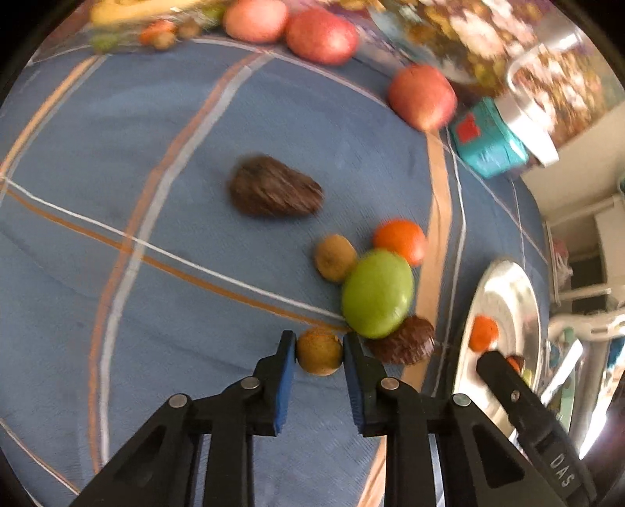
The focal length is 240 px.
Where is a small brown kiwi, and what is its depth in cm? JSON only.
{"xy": [319, 351], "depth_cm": 10.5}
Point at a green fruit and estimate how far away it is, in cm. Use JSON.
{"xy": [377, 293], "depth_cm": 12.1}
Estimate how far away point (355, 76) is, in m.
0.197
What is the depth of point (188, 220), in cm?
12.2
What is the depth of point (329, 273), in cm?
13.9
